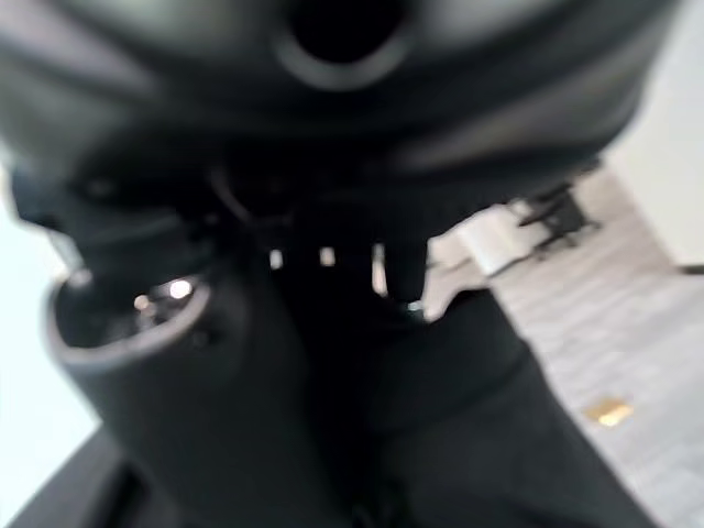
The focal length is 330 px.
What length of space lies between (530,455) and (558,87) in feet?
0.212

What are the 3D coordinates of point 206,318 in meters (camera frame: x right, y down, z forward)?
(-0.028, 0.008, 0.064)

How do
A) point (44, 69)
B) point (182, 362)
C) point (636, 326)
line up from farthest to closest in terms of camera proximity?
point (636, 326)
point (182, 362)
point (44, 69)

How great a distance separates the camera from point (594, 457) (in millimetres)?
93

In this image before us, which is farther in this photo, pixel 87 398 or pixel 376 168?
pixel 87 398

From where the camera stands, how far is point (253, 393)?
0.069m

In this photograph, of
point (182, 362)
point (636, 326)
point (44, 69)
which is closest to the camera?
point (44, 69)

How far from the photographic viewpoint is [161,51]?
39mm

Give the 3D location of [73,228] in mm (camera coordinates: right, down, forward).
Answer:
(-52, -9, 61)

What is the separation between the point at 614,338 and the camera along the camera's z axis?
1351 mm

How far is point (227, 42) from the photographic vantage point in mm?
39

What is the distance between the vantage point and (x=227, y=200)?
0.197 ft

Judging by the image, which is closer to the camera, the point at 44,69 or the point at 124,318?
the point at 44,69

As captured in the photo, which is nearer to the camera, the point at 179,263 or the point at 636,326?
the point at 179,263

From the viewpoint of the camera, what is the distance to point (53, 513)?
0.099m

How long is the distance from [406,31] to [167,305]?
6.2cm

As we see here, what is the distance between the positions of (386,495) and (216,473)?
0.121 feet

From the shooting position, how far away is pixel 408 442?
7.0 centimetres

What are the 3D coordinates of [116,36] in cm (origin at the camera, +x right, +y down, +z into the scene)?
(-2.8, -2.8, 3.9)

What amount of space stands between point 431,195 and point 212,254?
0.158 ft

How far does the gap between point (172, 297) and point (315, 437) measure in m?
0.044

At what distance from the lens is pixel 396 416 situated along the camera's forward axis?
0.071 m

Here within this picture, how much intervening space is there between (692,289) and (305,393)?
1.854 metres
